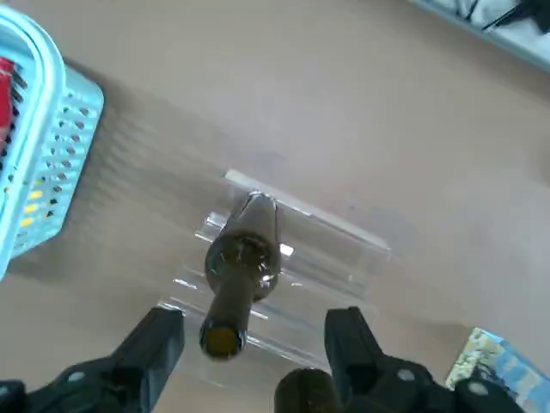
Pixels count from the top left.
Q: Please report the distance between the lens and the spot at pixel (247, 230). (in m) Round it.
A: 0.31 m
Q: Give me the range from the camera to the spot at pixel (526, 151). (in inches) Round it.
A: 21 in
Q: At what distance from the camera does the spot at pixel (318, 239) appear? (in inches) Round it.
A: 21 in
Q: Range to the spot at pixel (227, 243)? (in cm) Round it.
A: 30 cm
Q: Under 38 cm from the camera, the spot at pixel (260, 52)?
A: no
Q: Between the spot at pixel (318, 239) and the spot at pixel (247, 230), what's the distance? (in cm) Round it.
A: 26 cm
